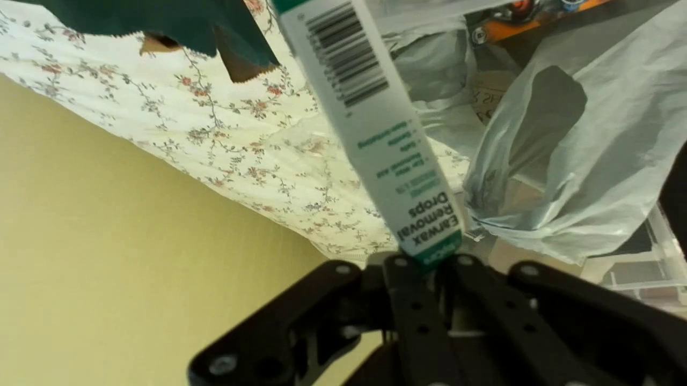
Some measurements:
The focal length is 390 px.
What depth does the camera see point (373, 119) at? 128 mm
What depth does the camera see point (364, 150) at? 129 mm
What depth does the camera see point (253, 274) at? 1334 mm
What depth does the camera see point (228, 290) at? 1224 mm
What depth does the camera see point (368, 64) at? 125 mm
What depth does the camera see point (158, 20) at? 224 mm
